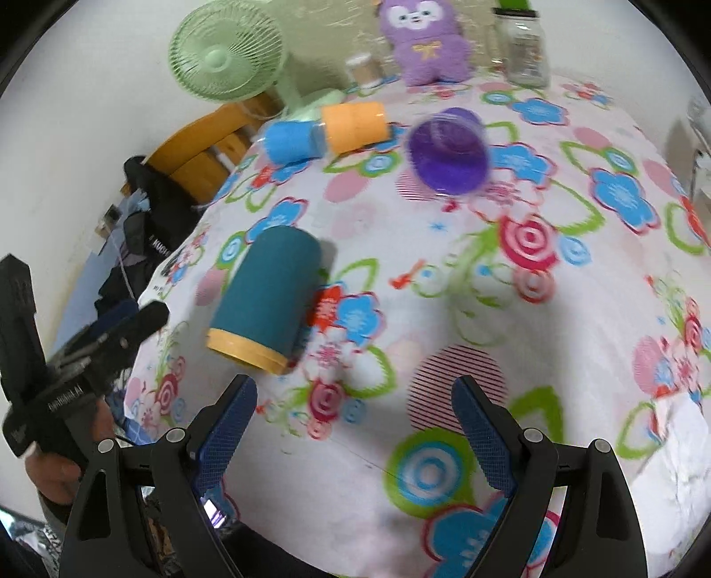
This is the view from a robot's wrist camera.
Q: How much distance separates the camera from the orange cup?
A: ~26.2 cm
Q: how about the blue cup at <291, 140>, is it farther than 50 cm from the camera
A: nope
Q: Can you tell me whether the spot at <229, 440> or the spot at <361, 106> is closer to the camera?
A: the spot at <229, 440>
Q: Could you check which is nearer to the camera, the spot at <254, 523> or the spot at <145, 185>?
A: the spot at <254, 523>
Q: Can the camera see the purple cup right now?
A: yep
